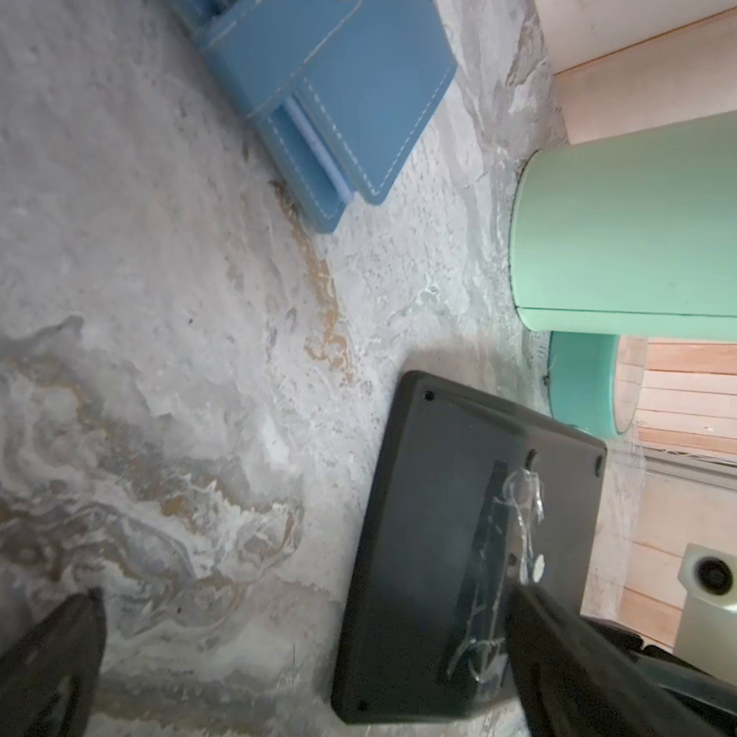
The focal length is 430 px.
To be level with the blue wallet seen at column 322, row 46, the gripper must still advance 2.8 in.
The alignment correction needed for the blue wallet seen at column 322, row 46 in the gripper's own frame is 0.2 in to the right and 4.1 in up.
